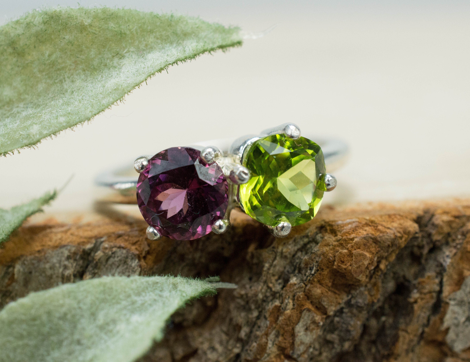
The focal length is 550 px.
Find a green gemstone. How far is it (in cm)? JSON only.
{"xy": [284, 180], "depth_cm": 3.7}
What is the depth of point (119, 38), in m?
0.034
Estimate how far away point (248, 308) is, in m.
0.039
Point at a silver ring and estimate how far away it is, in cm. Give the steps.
Pixel: (242, 179)
Edges: (99, 185), (343, 162)
Span in pixels = √((343 − 99)² + (185 − 162)²) = 245 px
Actual span ≈ 1.7 cm
Depth = focal length × actual span / span in pixels = 550 × 1.7 / 245 = 3.8 cm
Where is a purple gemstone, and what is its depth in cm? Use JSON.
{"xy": [182, 193], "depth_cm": 3.7}
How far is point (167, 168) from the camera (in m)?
0.037
